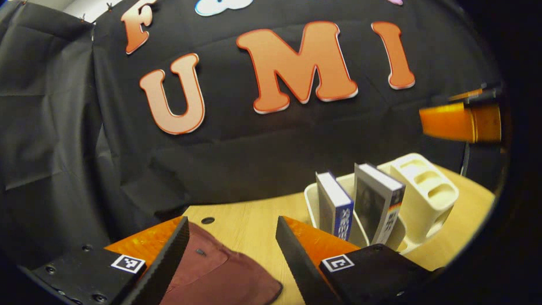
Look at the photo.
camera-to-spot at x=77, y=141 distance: 452 millimetres
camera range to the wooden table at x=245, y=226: 615 millimetres
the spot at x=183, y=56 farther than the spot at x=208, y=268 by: 199 millimetres
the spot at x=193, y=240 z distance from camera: 440 millimetres
